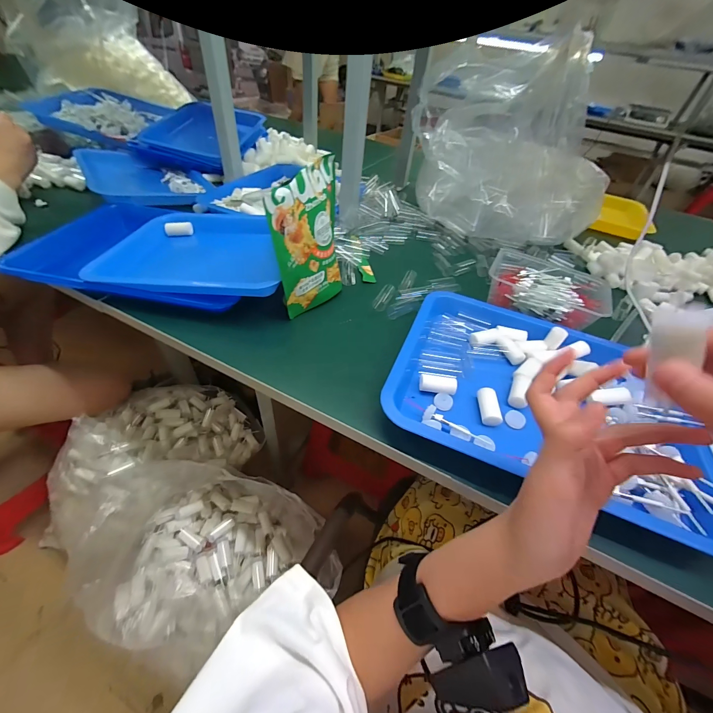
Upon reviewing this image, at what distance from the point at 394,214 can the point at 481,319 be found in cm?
36.7

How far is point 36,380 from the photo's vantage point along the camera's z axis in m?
0.601

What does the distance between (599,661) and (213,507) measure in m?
0.635

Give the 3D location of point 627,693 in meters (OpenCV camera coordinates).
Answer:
(0.318, 0.395, 0.365)

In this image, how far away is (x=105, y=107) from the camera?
2.575 ft

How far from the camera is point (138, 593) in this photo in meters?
0.524

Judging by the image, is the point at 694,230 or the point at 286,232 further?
the point at 694,230

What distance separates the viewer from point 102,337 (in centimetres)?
109.6

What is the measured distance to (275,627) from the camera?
26.3cm

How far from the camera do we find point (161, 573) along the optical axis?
530 mm

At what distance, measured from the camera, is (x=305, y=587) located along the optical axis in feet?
0.972

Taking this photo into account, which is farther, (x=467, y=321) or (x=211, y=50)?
(x=211, y=50)

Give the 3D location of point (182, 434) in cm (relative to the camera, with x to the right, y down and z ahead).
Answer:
(-38.6, 17.4, 69.2)

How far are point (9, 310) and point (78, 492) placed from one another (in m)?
0.531

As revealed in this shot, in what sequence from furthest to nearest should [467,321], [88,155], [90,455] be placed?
[88,155], [90,455], [467,321]

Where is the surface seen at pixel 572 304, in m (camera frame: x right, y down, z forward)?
(0.309, -0.074, 0.445)

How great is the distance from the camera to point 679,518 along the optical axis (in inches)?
11.36

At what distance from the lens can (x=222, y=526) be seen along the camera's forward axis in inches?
22.74

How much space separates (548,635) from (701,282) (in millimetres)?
675

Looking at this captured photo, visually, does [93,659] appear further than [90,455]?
Yes

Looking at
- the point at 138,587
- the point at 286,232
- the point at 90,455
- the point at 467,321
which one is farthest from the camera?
the point at 90,455

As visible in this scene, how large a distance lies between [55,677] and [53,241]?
0.932 meters

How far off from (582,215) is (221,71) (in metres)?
0.754
